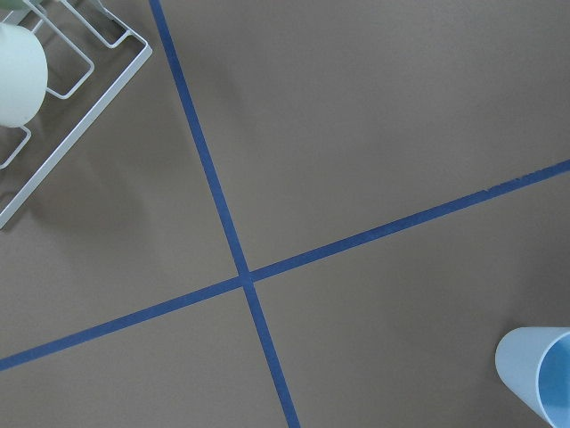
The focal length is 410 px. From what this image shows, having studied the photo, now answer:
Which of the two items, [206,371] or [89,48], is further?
[89,48]

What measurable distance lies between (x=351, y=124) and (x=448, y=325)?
0.20 meters

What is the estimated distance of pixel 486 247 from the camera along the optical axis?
1.227 ft

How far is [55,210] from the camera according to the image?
1.274 feet

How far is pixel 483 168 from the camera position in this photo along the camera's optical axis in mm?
382

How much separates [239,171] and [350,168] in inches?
4.09

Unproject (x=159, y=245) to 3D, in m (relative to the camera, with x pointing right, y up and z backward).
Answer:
(-0.116, -0.027, -0.382)

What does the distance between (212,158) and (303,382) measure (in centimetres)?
22.0

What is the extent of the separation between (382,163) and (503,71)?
0.15m

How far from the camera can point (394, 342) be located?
0.37 m

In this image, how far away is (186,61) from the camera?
1.317 feet

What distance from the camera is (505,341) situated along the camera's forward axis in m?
0.36

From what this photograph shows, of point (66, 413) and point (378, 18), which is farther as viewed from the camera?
point (378, 18)

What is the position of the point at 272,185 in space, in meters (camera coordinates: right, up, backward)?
(-0.012, 0.029, -0.385)

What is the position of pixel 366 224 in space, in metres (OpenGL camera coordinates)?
(0.074, -0.007, -0.379)

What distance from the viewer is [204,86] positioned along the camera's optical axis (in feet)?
1.31

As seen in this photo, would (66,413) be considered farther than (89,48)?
No

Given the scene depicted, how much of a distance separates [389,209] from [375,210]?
0.043 ft

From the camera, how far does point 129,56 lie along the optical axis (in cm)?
39.9

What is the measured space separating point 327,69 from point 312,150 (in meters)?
0.08

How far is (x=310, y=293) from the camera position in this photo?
0.37 m
